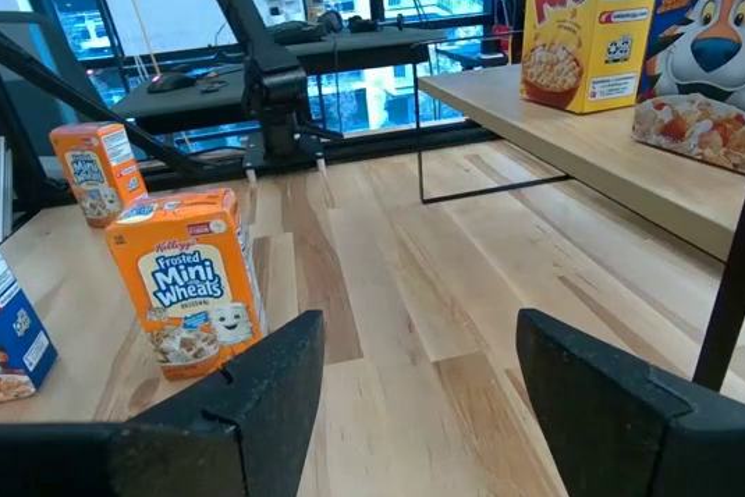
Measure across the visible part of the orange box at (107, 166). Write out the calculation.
Physical size ≈ 8.5 cm
Opposite edges: (69, 182), (132, 156)
Apparent size = √((132 − 69)² + (182 − 156)²) = 68 px
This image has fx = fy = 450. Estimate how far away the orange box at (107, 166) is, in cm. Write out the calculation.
Depth = focal length × physical size / apparent size = 450 × 8.5 / 68 = 56.2 cm
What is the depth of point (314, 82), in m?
1.107
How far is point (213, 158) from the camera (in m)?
0.748
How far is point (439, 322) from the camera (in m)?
0.353
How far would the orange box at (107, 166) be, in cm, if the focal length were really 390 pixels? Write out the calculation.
Depth = focal length × physical size / apparent size = 390 × 8.5 / 68 = 48.8 cm
